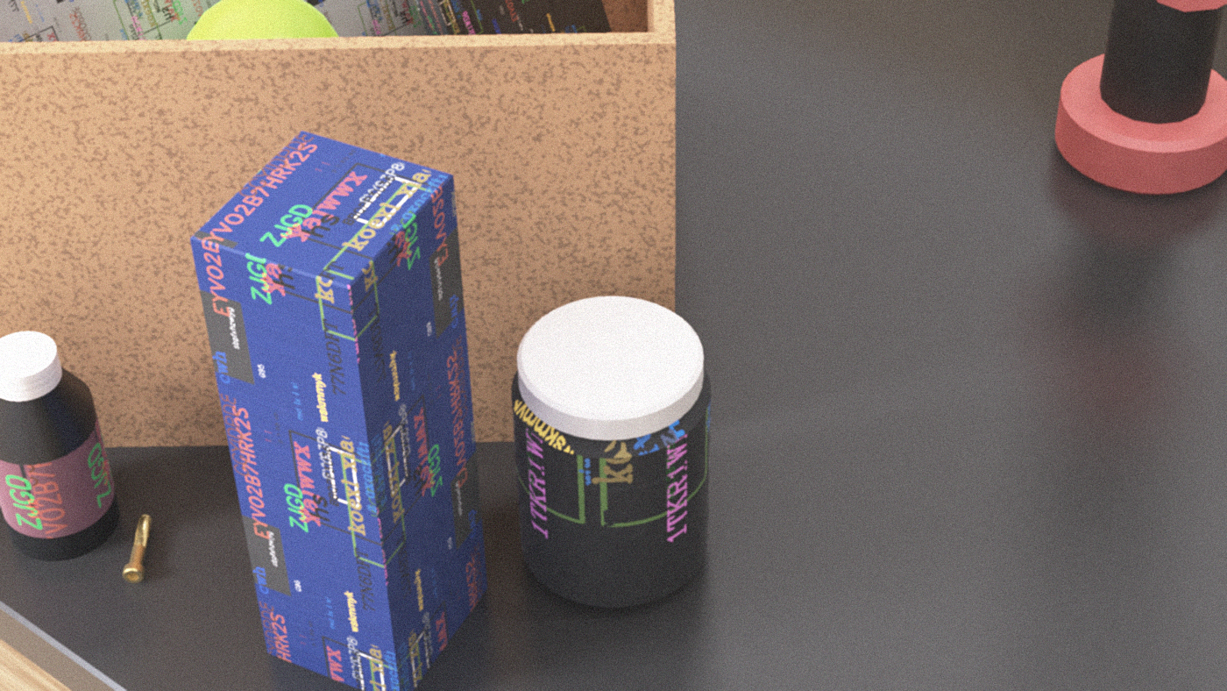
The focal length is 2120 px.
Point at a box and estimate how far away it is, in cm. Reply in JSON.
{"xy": [348, 407], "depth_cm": 77.5}
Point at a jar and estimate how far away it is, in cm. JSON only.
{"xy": [612, 451], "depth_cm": 85.5}
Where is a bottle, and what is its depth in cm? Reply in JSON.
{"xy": [51, 455], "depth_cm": 90.8}
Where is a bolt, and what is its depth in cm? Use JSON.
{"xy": [138, 552], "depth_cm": 94.1}
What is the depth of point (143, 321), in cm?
95.2
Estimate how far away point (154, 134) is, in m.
0.885
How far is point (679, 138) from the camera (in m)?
1.184
